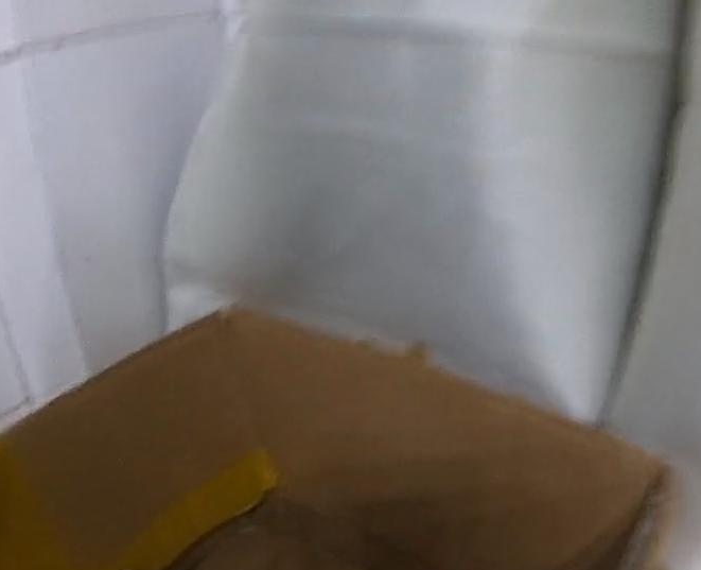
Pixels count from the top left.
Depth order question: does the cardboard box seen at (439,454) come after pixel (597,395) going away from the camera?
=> Yes.
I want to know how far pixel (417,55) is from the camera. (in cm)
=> 18.7 cm.
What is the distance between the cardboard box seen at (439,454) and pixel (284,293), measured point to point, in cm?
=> 9.9 cm.
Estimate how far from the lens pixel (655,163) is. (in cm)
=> 19.3 cm.
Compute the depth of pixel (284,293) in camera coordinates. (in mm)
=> 292 mm.
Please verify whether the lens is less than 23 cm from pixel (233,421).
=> No.
